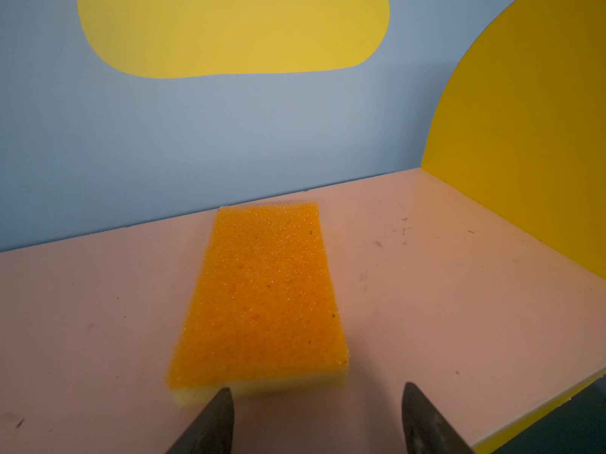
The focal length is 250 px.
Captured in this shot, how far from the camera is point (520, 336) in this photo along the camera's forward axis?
11.8cm

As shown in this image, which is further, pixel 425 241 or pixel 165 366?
pixel 425 241

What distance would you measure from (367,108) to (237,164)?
0.153m

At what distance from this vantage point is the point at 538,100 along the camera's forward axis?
163mm

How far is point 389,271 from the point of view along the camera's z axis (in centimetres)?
15.5

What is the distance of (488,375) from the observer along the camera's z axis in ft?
0.340

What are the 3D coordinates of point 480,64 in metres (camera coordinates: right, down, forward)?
(0.133, -0.113, 0.196)

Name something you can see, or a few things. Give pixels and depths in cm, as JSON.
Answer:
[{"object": "newest sponge", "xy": [260, 298], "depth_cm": 12.0}, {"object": "pink board", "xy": [449, 295], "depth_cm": 13.9}]

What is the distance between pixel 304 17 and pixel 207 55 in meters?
0.087

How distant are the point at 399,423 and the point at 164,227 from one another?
19.5cm

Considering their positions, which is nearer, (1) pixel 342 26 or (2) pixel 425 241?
(2) pixel 425 241

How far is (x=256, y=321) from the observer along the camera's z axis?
0.110m

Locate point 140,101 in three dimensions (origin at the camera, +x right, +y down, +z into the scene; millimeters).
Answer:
(-140, -100, 238)

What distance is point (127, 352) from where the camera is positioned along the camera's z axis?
4.83 inches

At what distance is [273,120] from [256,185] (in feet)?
0.228

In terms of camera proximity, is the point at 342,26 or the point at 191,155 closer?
the point at 342,26

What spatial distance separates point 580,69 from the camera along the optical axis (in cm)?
14.3

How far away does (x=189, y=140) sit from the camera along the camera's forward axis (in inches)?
10.34
